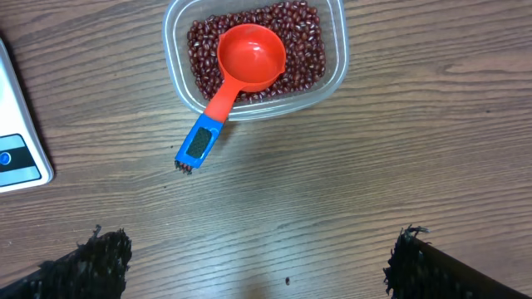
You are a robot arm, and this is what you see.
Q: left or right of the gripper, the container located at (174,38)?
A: Going by the photo, left.
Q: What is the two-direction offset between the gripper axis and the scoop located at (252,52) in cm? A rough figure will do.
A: 1 cm to the left and 5 cm up, roughly.
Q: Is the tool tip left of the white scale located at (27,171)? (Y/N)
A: N
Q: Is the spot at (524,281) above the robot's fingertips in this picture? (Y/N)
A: N.
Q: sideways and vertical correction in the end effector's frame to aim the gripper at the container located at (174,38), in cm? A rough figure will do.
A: To line the gripper up with the container located at (174,38) in its own frame, it should move 8 cm to the left and 6 cm up.
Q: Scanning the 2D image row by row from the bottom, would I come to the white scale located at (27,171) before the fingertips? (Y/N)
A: N.
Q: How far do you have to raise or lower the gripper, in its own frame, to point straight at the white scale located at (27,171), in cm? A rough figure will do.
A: The gripper's vertical error to the white scale located at (27,171), expressed in its own frame, is 8 cm down.
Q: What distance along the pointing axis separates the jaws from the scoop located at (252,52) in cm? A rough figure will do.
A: Around 21 cm to go.
